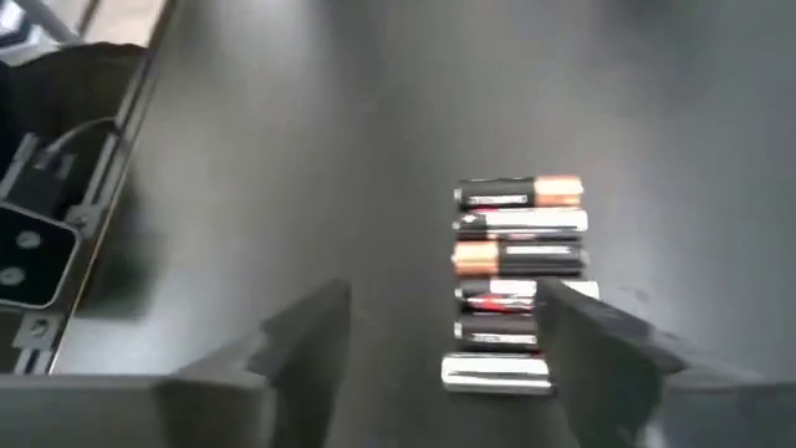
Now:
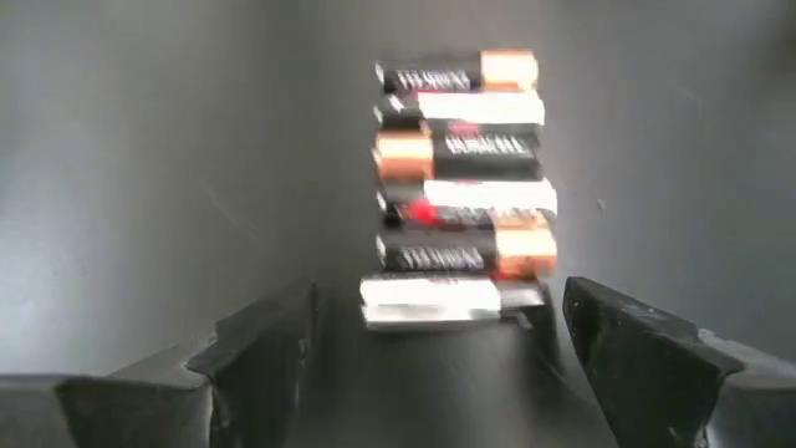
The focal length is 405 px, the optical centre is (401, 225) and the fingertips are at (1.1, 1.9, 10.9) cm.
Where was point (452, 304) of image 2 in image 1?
[510, 374]
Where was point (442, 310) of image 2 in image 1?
[502, 378]
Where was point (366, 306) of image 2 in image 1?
[445, 372]
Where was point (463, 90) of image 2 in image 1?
[522, 206]
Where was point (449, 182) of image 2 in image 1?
[510, 278]
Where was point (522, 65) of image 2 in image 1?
[569, 186]
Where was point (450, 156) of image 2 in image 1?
[511, 258]
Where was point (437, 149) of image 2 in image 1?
[501, 254]
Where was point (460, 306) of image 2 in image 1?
[517, 376]
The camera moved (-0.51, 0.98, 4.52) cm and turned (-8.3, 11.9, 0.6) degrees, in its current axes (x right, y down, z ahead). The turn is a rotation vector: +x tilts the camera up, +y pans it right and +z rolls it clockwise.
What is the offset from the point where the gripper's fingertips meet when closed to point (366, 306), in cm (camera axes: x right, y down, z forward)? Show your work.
Match in image 1: (445, 372)
Lens distortion: small
Without the rotation = (445, 372) rotated by (8.3, -11.9, -0.6) degrees = (362, 308)
Shift in x = 362 - 366 = -4 px, too small to triangulate
Depth ≈ 11.4 cm
Right of the camera = (x - centre x) * depth / focal length = (366 - 401) * 11.4 / 405 = -1.0 cm
Down from the camera = (y - centre y) * depth / focal length = (306 - 225) * 11.4 / 405 = 2.3 cm
Offset = (right, down, depth) - fingertips = (-1.0, 2.3, 11.4) - (1.1, 1.9, 10.9) = (-2.1, 0.4, 0.5) cm
Between the fingers? maybe
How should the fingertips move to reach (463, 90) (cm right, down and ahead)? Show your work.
Match in image 1: (522, 206)
Lens distortion: small
Without the rotation = (522, 206) rotated by (8.3, -11.9, -0.6) degrees = (435, 147)
Shift in y = 147 - 90 = 57 px
Pixels from centre = 147 - 225 = -78 px
Depth = (focal length * move down - pixels from centre * move ahead) / shift = (405 * 0.98 - (-78) * 4.52) / 57 = (396.9 - (-352.56)) / 57 = 749.46 / 57 = 13.1 cm
Right of the camera = (x - centre x) * depth / focal length = (463 - 401) * 13.1 / 405 = 2.0 cm
Down from the camera = (y - centre y) * depth / focal length = (90 - 225) * 13.1 / 405 = -4.4 cm
Offset = (right, down, depth) - fingertips = (2.0, -4.4, 13.1) - (1.1, 1.9, 10.9) = (0.9, -6.3, 2.2) cm
Between the fingers? no
